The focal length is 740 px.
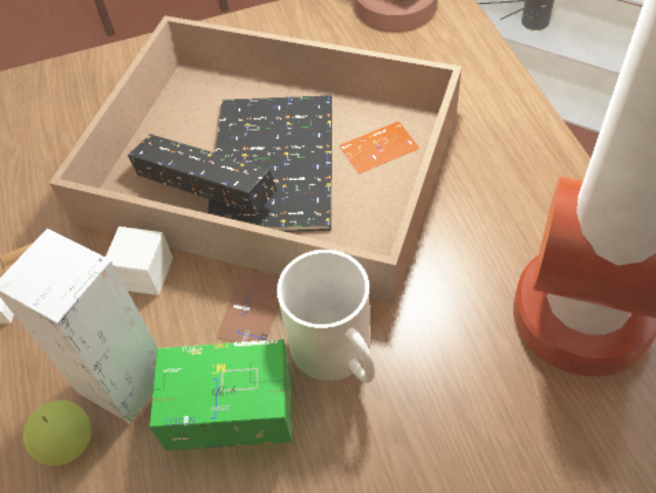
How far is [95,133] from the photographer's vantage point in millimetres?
881

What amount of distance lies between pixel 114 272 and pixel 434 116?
0.498 m

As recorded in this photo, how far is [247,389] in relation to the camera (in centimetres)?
68.6

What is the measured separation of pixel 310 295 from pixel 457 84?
1.080 ft

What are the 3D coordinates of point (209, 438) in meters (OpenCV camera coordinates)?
(-0.112, 0.181, 0.700)

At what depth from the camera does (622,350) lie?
713 millimetres

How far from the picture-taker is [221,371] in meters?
0.698

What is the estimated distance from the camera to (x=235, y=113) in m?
0.963

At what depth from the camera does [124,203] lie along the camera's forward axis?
81.4 cm

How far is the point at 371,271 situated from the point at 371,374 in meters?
0.121

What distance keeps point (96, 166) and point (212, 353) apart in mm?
323

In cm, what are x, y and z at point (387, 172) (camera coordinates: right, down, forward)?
(7.2, -9.0, 90.3)

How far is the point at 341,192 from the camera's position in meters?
0.889

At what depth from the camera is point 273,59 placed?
0.978m

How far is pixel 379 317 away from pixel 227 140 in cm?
31.3

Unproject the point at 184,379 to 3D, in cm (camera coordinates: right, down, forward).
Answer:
(-13.4, 12.5, 69.5)

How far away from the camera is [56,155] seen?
3.142 feet
